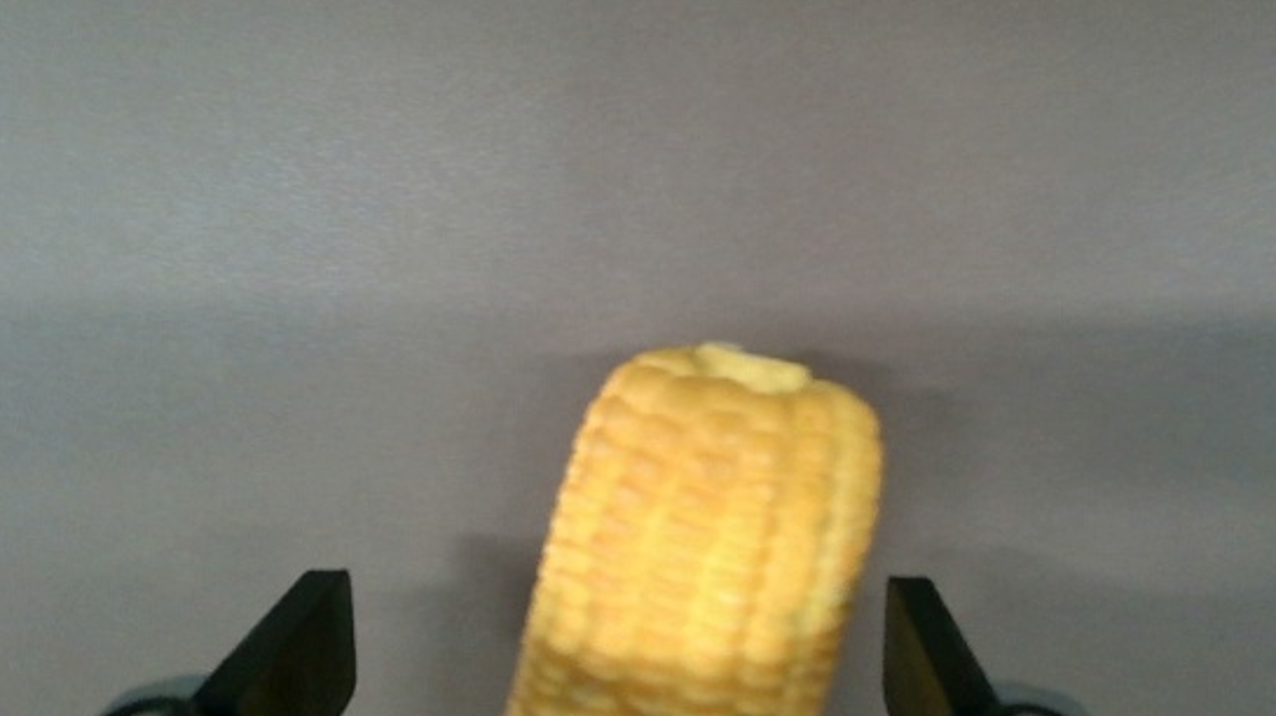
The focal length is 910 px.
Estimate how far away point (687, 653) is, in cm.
13.4
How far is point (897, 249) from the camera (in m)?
0.173
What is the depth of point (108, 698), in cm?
18.7
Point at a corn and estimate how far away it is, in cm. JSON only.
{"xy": [715, 515], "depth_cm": 13.5}
